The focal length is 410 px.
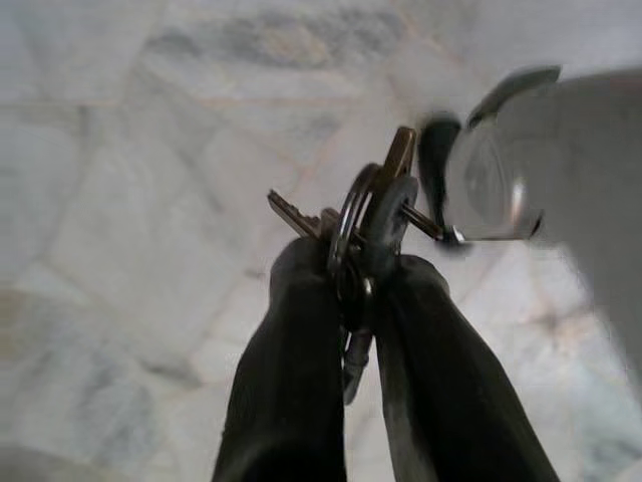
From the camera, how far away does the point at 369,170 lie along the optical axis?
8.7 cm

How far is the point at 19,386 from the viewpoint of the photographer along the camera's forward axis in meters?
0.837

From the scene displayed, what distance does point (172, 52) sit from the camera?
0.614m

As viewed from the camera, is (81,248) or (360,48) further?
(81,248)

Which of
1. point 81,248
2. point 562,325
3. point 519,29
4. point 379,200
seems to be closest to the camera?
point 379,200

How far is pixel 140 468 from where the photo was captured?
829 millimetres

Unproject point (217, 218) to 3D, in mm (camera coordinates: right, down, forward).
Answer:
(-173, -37, 662)

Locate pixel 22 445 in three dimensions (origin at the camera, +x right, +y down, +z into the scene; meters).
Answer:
(-0.632, 0.428, 0.856)

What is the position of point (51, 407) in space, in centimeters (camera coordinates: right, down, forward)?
(-55.9, 34.0, 83.4)

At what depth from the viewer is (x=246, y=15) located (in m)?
0.588

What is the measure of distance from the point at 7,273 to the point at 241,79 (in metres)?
0.633

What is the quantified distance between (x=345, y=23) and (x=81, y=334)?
74.6 cm

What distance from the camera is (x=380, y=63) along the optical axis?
0.576 m

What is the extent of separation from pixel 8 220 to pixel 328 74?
0.695 m

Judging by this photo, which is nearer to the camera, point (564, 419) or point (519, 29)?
point (519, 29)

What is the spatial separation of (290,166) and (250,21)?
0.214m

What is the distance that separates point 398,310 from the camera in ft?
0.239

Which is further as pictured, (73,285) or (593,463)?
(73,285)

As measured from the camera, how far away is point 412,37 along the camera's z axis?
0.563m

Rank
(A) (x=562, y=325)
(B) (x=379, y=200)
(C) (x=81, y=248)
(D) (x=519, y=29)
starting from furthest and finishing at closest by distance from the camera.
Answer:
(C) (x=81, y=248)
(A) (x=562, y=325)
(D) (x=519, y=29)
(B) (x=379, y=200)

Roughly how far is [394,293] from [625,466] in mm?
808

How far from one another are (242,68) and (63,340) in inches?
25.24

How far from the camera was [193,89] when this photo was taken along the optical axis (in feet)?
2.036
